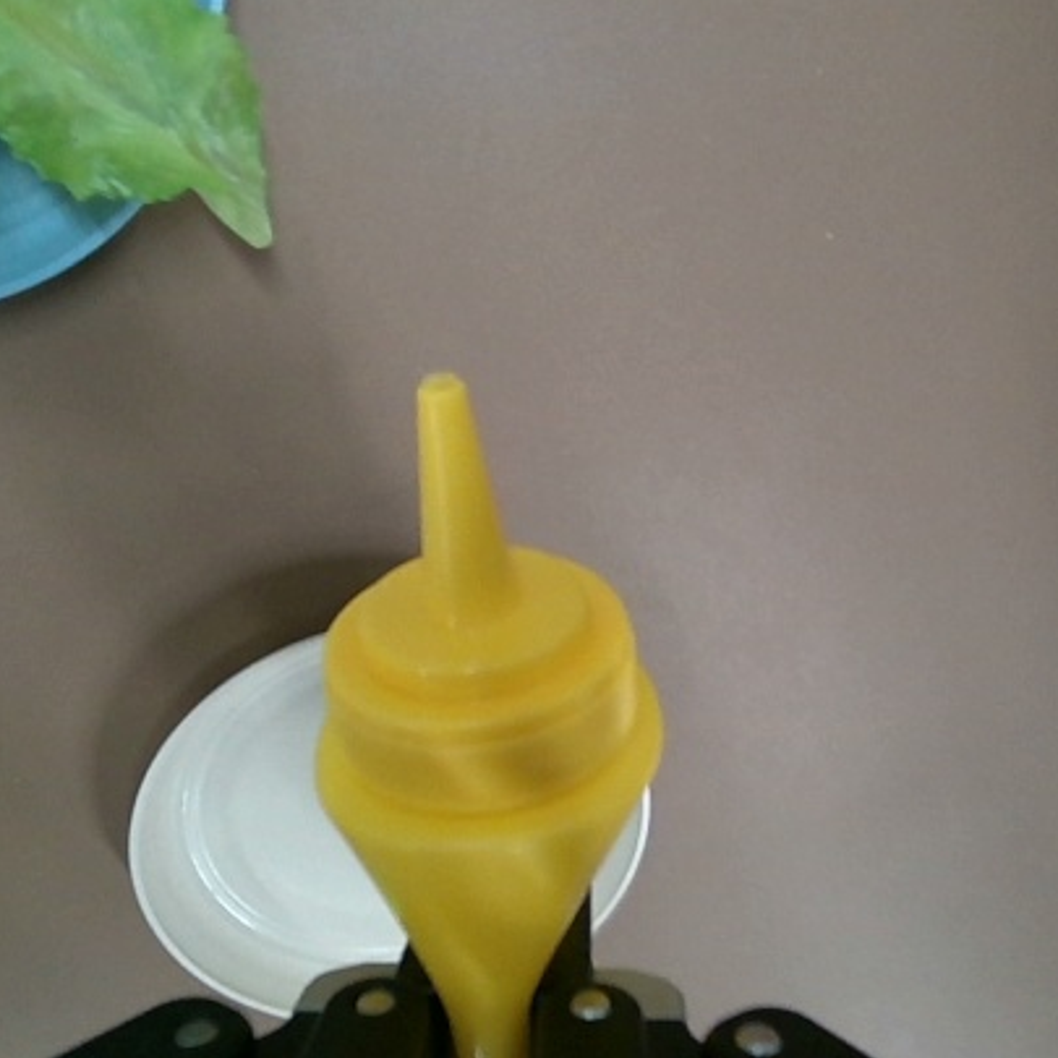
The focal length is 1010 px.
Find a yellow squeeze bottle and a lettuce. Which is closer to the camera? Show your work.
Yellow squeeze bottle: at (489, 740), depth ~ 10.8 cm
Lettuce: at (66, 43), depth ~ 24.1 cm
Comparison: 10.8 < 24.1
Answer: yellow squeeze bottle
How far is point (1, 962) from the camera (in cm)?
40.5
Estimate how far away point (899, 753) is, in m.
0.493
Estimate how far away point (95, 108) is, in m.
0.243
